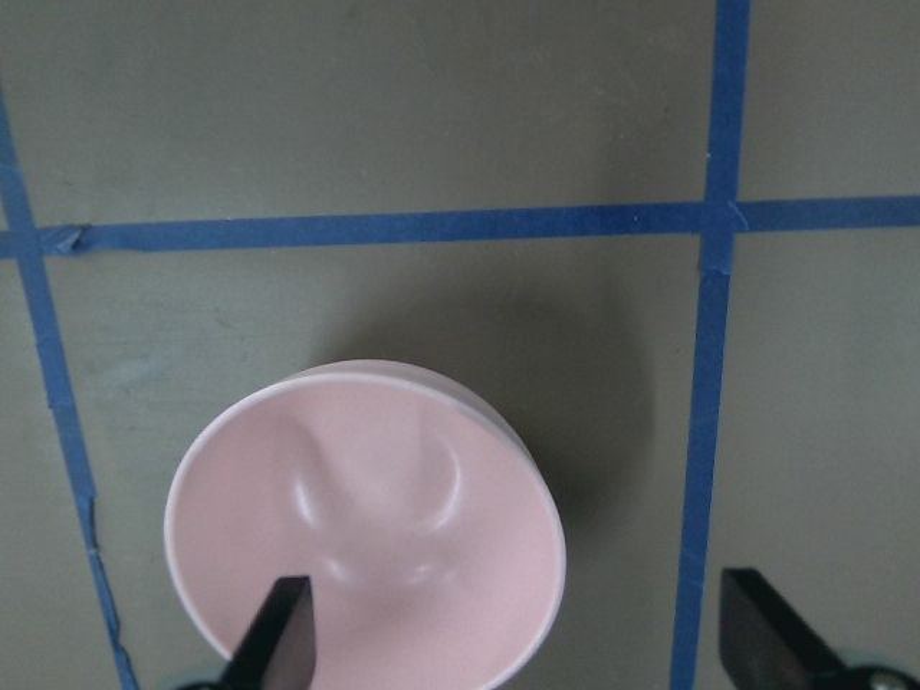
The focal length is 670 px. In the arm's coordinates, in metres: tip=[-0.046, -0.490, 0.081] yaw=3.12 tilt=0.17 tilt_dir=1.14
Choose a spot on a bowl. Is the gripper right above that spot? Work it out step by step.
Bowl: pixel (368, 477)
Where the gripper would land: (513, 497)
Error right in the image ≈ -0.052 m
Error up in the image ≈ -0.010 m (as if seen from straight overhead; perspective puts the point's pixel above the landing spot)
Image right, in the arm's axes = (cos(yaw), sin(yaw)) = (cos(3.12), sin(3.12)) = (-1.000, 0.022)
Image up, in the arm's axes = (-sin(yaw), cos(yaw)) = (-0.022, -1.000)
Move = error right × image right + error up × image up = -0.052 × (-1.000, 0.022) + (-0.010) × (-0.022, -1.000) = (0.052, 0.009) m
Target = tip + move = (-0.046, -0.490) + (0.052, 0.009) = (0.006, -0.481) m
Distance to move = √(0.052² + 0.009²) = 0.053 m
Lined up (within 0.02 m)? 0.053 ≥ 0.02, so no
